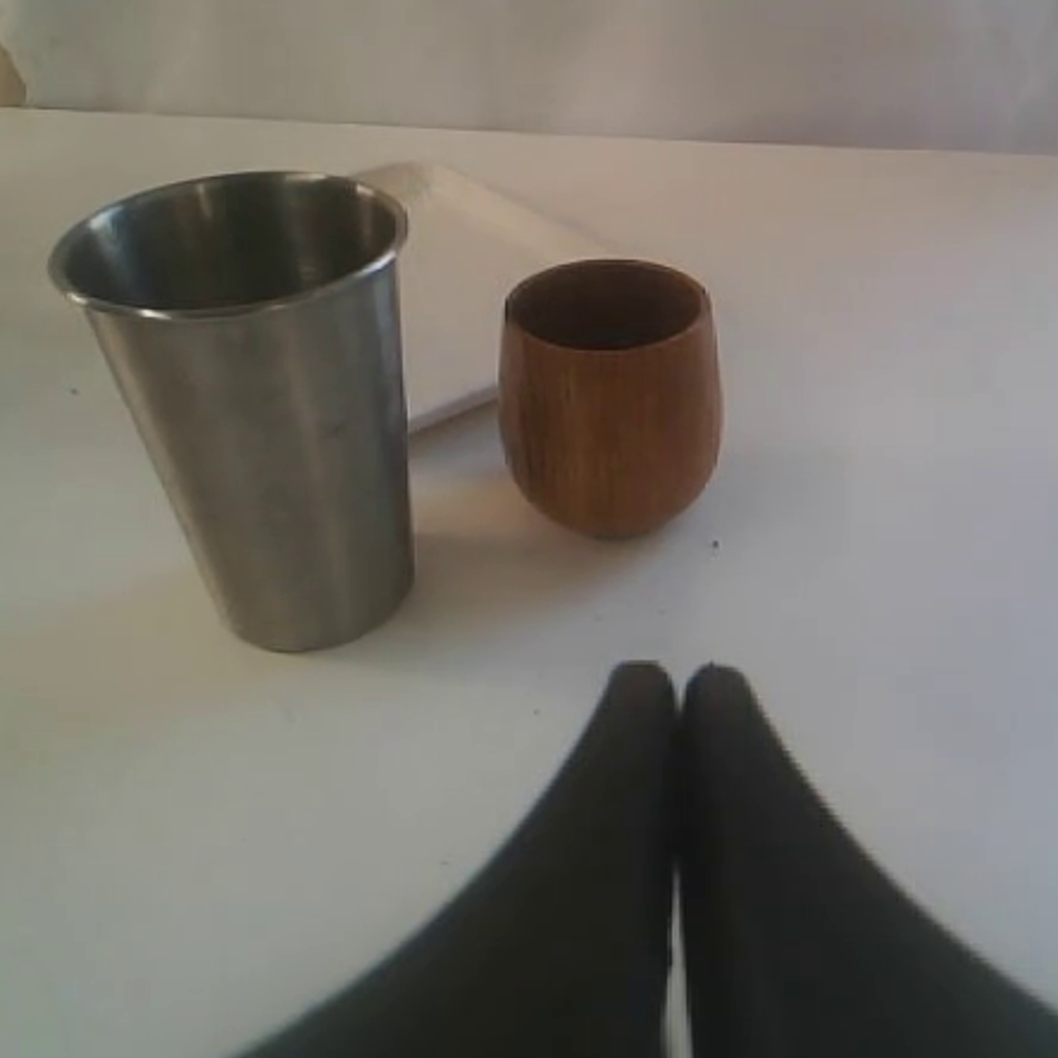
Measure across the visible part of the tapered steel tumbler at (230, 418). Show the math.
Actual size ≈ 13.4 cm
Opposite edges: (226, 175), (235, 635)
Size in the image = √((235 − 226)² + (635 − 175)²) = 460 px
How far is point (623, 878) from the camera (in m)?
0.08
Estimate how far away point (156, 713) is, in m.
0.34
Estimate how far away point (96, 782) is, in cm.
31.5
